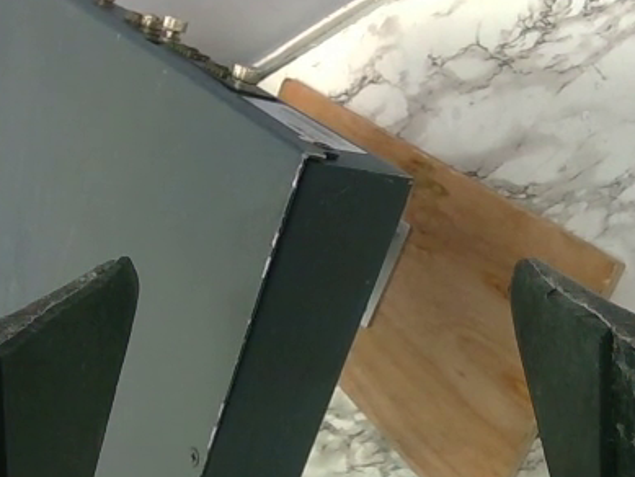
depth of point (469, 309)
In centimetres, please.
About 48.4 centimetres
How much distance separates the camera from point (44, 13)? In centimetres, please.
About 34.0 centimetres
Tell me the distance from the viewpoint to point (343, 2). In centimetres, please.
About 67.2 centimetres
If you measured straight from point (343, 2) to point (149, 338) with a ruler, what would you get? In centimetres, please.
About 54.1 centimetres
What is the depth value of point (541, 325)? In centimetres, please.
About 12.5 centimetres
